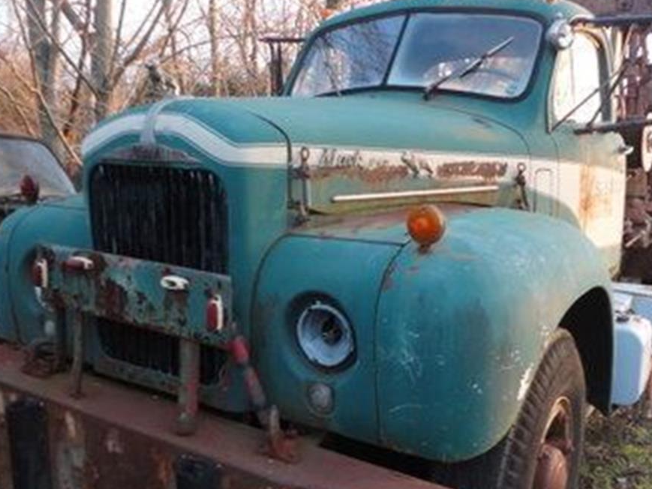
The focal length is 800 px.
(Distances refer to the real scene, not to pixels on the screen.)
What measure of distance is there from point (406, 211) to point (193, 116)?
35.3 inches

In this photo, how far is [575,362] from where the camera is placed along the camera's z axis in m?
2.86

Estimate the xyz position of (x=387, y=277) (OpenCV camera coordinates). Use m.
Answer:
(0.18, 0.09, 2.28)

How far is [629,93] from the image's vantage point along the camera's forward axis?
5.16 meters

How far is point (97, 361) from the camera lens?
3019 millimetres

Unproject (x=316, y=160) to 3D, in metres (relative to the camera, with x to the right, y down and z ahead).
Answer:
(-0.03, -0.29, 2.76)

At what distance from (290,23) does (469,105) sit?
846 cm

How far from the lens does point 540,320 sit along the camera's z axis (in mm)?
2412

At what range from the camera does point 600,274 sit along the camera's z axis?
3011 millimetres

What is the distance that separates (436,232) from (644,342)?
1.89 metres

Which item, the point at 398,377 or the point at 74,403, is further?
the point at 74,403

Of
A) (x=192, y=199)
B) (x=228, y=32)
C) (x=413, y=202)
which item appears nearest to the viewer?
(x=192, y=199)

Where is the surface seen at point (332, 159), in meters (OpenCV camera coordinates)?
(0.02, -0.30, 2.83)

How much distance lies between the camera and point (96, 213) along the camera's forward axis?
2886mm

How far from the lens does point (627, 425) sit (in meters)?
4.71

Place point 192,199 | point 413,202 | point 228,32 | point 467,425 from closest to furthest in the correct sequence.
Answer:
1. point 467,425
2. point 192,199
3. point 413,202
4. point 228,32

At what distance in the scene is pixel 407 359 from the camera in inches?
86.5

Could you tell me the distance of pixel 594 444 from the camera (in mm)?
4412

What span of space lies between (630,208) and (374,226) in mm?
3860

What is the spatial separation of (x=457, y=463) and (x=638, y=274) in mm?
4611

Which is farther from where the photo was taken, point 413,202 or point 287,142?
point 413,202

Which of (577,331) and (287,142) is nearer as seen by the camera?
(287,142)

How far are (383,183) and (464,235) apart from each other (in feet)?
2.14
